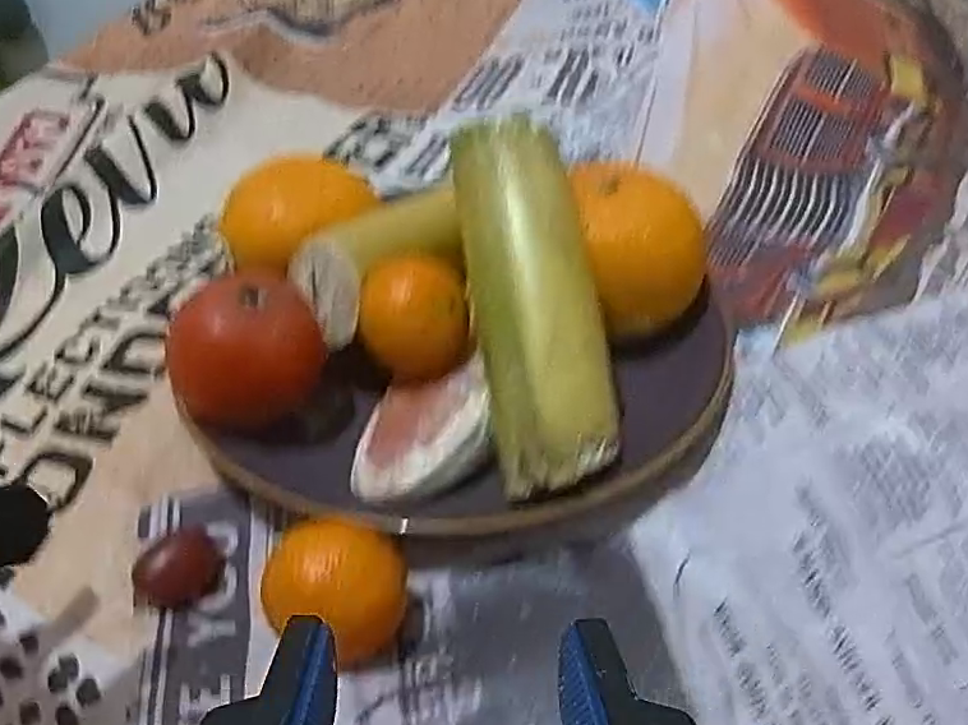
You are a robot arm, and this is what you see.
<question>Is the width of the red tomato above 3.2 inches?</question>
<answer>nope</answer>
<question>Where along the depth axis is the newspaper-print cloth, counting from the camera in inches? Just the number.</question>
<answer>7.7</answer>
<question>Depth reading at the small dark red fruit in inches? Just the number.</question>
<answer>8.7</answer>
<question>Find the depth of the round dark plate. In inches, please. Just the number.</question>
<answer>8.1</answer>
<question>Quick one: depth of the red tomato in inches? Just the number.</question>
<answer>8.7</answer>
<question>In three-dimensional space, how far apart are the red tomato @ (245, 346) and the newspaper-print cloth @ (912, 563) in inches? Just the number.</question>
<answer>8.0</answer>
